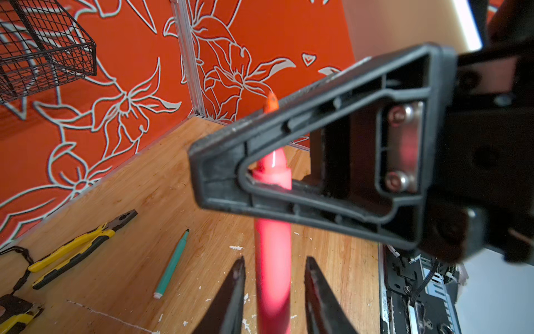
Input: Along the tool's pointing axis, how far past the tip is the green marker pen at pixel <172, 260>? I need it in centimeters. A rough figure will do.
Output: 19 centimeters
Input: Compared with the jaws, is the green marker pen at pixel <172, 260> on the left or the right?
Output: left
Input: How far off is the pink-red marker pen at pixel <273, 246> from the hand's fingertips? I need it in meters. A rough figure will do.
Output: 0.02 meters
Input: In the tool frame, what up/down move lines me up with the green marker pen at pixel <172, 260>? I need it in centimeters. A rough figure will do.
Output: 24 centimeters down
